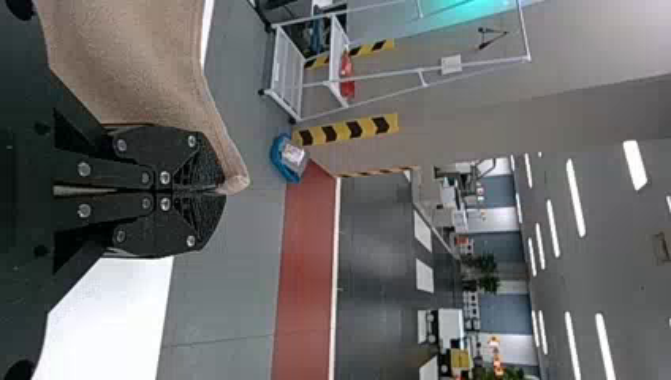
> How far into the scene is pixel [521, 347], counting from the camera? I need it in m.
12.22 meters.
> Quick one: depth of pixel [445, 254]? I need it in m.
10.12 meters.
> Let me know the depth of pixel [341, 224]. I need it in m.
3.31 meters.
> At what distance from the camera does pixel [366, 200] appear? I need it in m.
4.09 meters.
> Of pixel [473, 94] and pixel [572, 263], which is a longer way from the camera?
Pixel [572, 263].
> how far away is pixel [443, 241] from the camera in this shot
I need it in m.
10.13 meters.
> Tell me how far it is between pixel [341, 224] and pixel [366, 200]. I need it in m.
0.86 meters.
